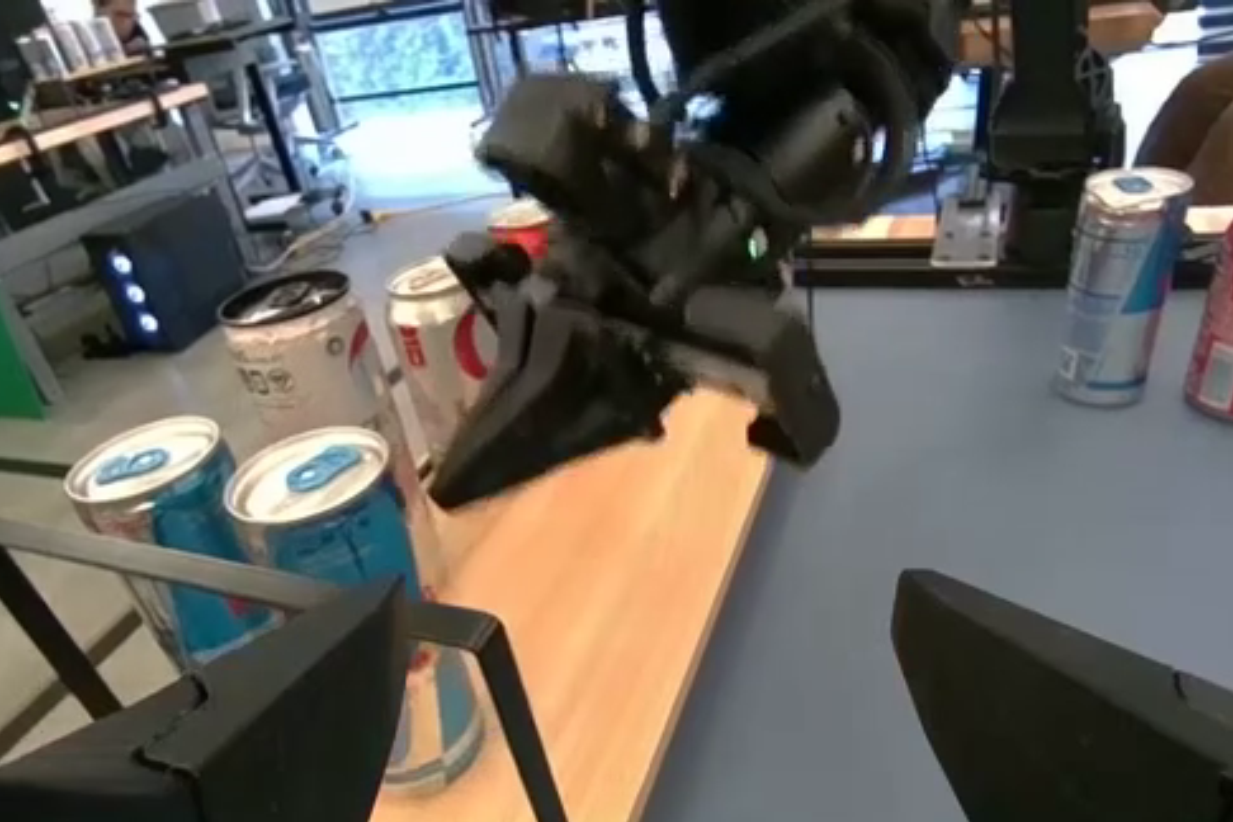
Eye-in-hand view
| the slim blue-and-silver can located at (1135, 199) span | 13.8 cm |
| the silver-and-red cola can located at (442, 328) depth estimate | 40.8 cm |
